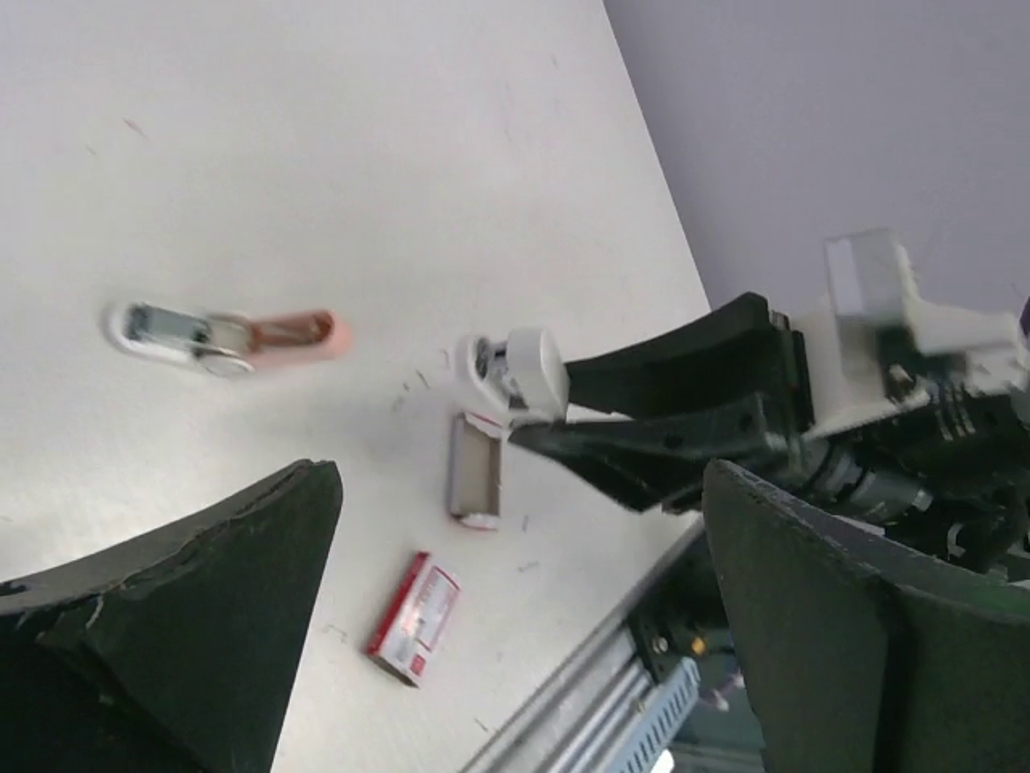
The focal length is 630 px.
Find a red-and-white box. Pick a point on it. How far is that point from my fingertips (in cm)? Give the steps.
Where the fingertips would meet: pixel (516, 469), depth ≈ 14.9 cm
Red-and-white box: pixel (409, 635), depth ≈ 36.0 cm
Forward = object depth - fingertip depth = 36.0 - 14.9 = 21.1 cm
Right of the fingertips ≈ -6.1 cm
Down from the fingertips ≈ 12.1 cm
Distance = sqrt(forward^2 + right^2 + down^2) = sqrt(21.1^2 + (-6.1)^2 + 12.1^2) = 25.1 cm
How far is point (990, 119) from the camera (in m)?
0.611
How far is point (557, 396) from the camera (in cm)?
28.9
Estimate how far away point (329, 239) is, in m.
0.400
